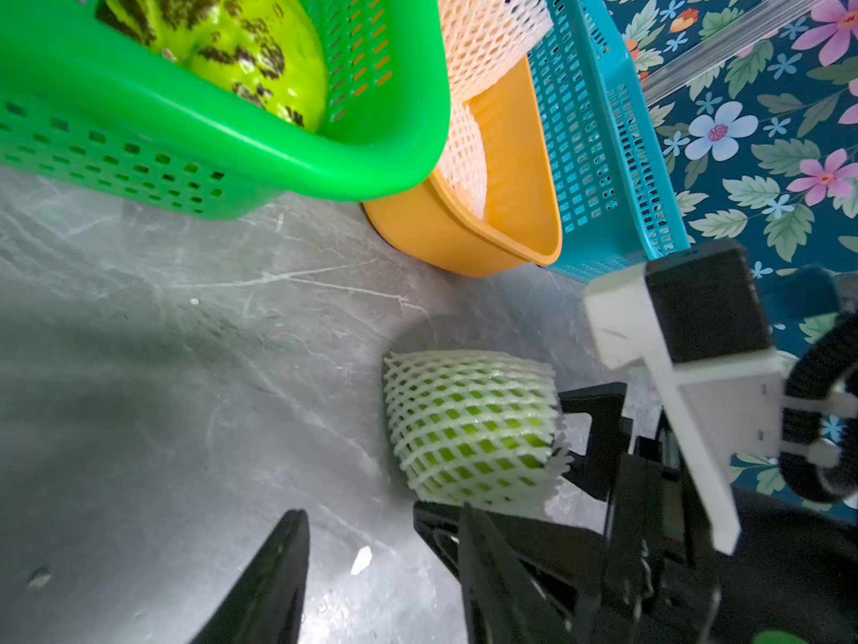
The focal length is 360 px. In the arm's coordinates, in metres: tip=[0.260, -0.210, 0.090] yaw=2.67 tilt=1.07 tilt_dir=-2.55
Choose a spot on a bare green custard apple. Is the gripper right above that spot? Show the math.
Bare green custard apple: pixel (248, 45)
Where the gripper would land: (390, 527)
Gap right in the image ≈ -0.057 m
Gap up in the image ≈ 0.123 m
Image right, in the arm's axes = (cos(yaw), sin(yaw)) = (cos(2.67), sin(2.67)) = (-0.891, 0.454)
Image up, in the arm's axes = (-sin(yaw), cos(yaw)) = (-0.454, -0.891)
Move = gap right × image right + gap up × image up = -0.057 × (-0.891, 0.454) + 0.123 × (-0.454, -0.891) = (-0.005, -0.135) m
Target = tip + move = (0.260, -0.210) + (-0.005, -0.135) = (0.255, -0.345) m
Length of the move = √((-0.005)² + (-0.135)²) = 0.135 m
Lined up (within 0.02 m)? 0.135 ≥ 0.02, so no
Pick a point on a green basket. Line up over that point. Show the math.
Green basket: pixel (23, 86)
Where the gripper would land: (390, 527)
Gap right in the image ≈ -0.090 m
Gap up in the image ≈ 0.067 m
Image right, in the arm's axes = (cos(yaw), sin(yaw)) = (cos(2.67), sin(2.67)) = (-0.891, 0.454)
Image up, in the arm's axes = (-sin(yaw), cos(yaw)) = (-0.454, -0.891)
Move = gap right × image right + gap up × image up = -0.090 × (-0.891, 0.454) + 0.067 × (-0.454, -0.891) = (0.050, -0.101) m
Target = tip + move = (0.260, -0.210) + (0.050, -0.101) = (0.310, -0.311) m
Length of the move = √(0.050² + (-0.101)²) = 0.113 m
Lined up before the move (within 0.02 m)? 0.113 ≥ 0.02, so no
